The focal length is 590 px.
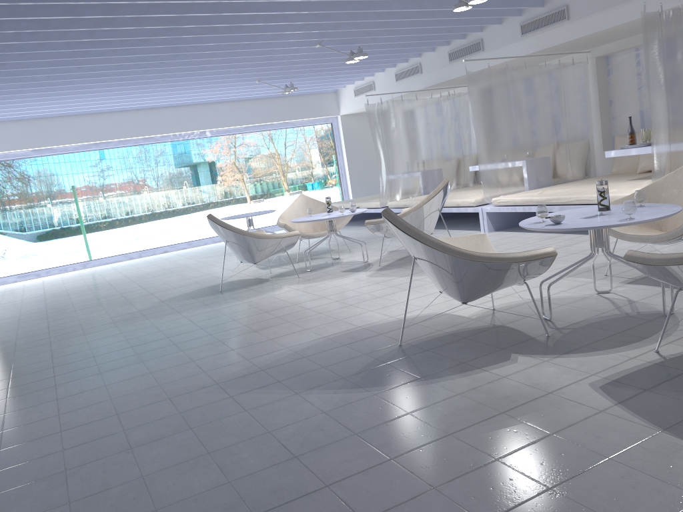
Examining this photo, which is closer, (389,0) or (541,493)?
(541,493)

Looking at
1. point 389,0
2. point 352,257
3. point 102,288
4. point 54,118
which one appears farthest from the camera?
point 54,118

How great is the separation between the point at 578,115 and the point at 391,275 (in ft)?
13.0

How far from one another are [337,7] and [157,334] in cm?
344

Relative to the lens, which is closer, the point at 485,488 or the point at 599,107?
the point at 485,488

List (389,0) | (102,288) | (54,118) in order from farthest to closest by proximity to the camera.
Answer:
1. (54,118)
2. (102,288)
3. (389,0)

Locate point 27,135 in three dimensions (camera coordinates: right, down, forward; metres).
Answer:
(-4.84, -1.85, 9.10)

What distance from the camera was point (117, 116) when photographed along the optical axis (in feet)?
31.8

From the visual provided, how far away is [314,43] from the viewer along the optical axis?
276 inches

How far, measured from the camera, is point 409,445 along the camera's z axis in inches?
82.7

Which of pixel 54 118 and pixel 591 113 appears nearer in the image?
pixel 591 113

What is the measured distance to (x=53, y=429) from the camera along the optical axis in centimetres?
278

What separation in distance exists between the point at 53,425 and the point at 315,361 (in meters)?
1.32

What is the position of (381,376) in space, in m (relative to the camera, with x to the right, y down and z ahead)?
(0.19, 0.57, 2.82)

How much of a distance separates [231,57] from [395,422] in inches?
224

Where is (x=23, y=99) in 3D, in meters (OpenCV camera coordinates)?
(-4.20, -2.06, 7.81)

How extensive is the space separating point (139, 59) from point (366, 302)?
404cm

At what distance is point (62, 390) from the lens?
11.0 feet

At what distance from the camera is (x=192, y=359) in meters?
3.58

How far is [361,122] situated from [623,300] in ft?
29.2

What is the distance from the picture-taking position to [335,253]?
23.5 ft

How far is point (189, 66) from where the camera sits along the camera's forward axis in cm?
706

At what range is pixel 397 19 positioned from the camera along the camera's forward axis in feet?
20.7
